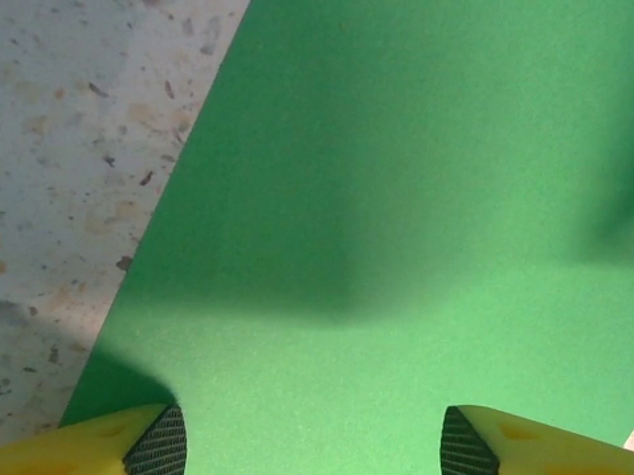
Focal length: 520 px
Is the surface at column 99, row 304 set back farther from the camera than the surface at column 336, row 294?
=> No
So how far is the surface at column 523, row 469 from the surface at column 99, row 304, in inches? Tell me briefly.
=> 2.5 in
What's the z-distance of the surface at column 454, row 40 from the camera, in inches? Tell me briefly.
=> Maybe 3.5 in.
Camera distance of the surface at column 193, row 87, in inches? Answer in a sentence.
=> I'd estimate 2.8 in.
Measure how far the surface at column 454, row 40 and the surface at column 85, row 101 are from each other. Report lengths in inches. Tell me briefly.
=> About 2.4 in.
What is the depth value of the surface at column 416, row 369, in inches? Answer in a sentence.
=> The camera is 4.7 in from the surface at column 416, row 369.
